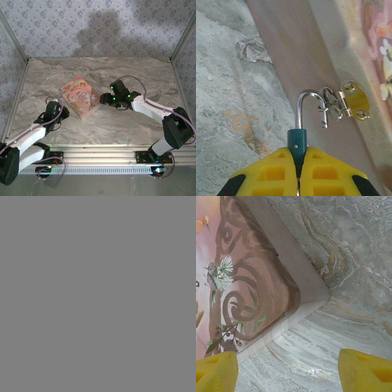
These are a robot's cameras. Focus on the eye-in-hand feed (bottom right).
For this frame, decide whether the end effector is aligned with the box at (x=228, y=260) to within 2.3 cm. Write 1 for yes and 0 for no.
0
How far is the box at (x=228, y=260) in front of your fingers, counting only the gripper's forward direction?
68 mm.
